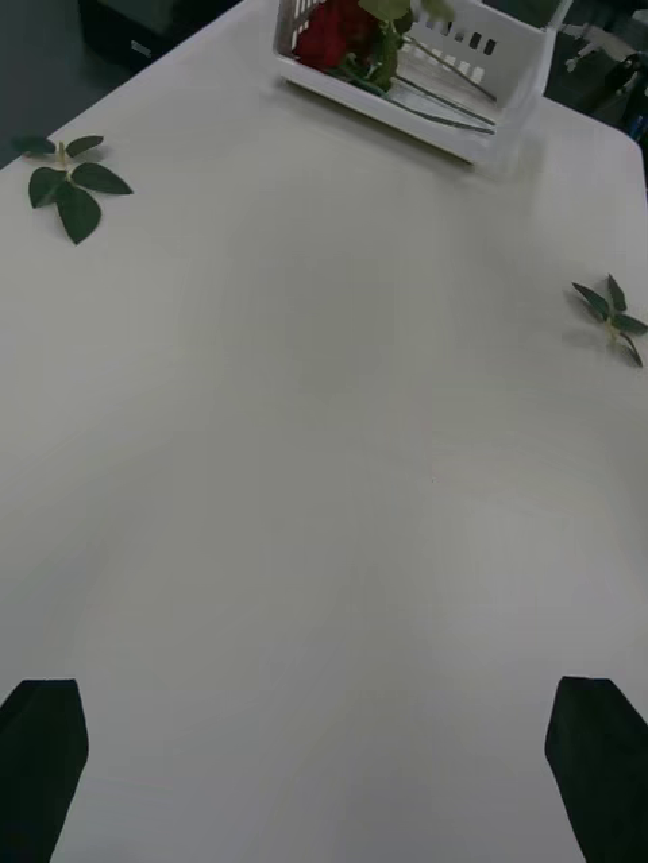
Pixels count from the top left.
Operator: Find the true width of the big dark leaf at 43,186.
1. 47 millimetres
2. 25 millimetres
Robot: 2
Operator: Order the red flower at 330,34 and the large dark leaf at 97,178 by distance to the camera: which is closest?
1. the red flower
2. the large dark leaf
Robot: 2
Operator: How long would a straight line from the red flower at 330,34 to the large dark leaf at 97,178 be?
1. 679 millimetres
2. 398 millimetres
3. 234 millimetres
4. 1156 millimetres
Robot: 2
